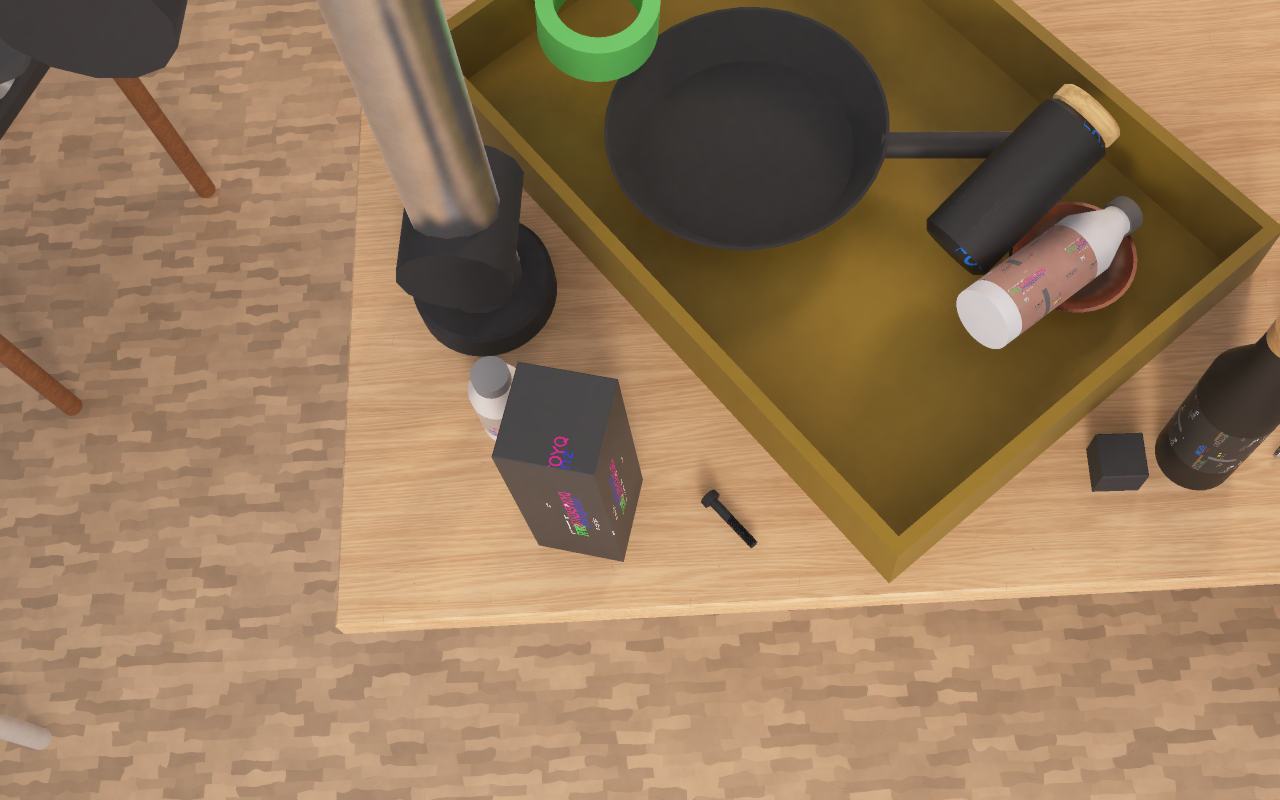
(1) Please identify which of the pan seen at (758, 130) and the jar seen at (1023, 179) is nearest the camera.
Solution: the jar
(2) Let me know the depth of the box seen at (570, 460). Use meters.
Solution: 0.90 m
(3) the bolt seen at (727, 517) or point (776, 777) nearer to camera
Solution: the bolt seen at (727, 517)
(4) Tell me: point (1269, 639) or point (570, 551), which is nearer the camera?
Solution: point (570, 551)
(5) Who's farther from the camera here, point (501, 630) or point (928, 49)?
Solution: point (501, 630)
(6) Roughly how far is the bolt seen at (727, 517) from the jar seen at (1023, 179) in the actual scene in meters?
Solution: 0.34 m
(7) Camera-to-point (891, 608) range in meters?
Solution: 1.78 m
